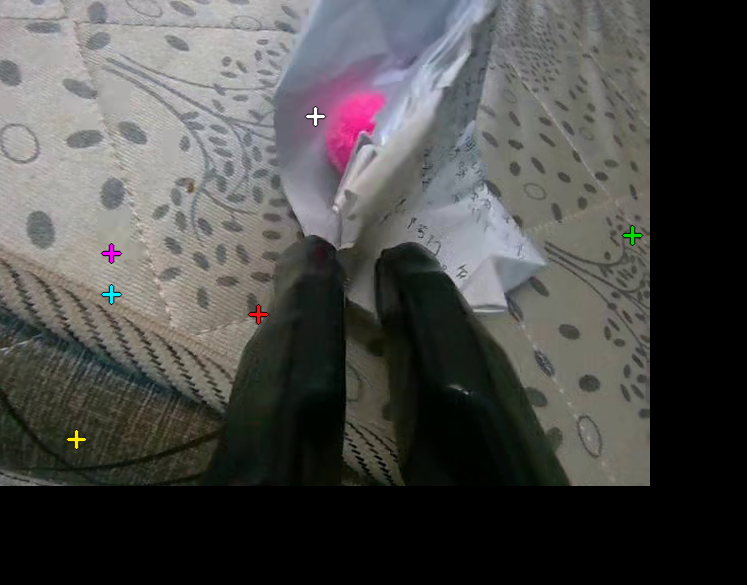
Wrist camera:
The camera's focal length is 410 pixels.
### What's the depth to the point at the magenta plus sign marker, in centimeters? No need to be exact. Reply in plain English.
The point at the magenta plus sign marker lies at roughly 9 centimetres from the camera.

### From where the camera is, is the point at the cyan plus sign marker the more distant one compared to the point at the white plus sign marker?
No

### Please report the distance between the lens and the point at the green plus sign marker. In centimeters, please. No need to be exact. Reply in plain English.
The point at the green plus sign marker lies at roughly 17 centimetres from the camera.

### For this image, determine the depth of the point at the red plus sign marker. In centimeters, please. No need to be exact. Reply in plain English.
The depth of the point at the red plus sign marker is 9 centimetres.

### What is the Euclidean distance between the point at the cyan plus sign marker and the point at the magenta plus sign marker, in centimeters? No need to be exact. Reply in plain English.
A straight line from the point at the cyan plus sign marker to the point at the magenta plus sign marker would be 1 centimetre long.

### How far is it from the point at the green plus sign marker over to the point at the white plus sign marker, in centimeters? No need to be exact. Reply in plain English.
Measured in 3D, the distance from the point at the green plus sign marker to the point at the white plus sign marker is 14 centimetres.

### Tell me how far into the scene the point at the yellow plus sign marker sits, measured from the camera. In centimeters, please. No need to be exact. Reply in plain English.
Seen from the camera, the point at the yellow plus sign marker lies at a depth of 8 centimetres.

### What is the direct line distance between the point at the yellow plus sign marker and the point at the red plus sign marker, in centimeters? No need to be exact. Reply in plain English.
Measured point to point, the point at the yellow plus sign marker and the point at the red plus sign marker are 4 centimetres apart.

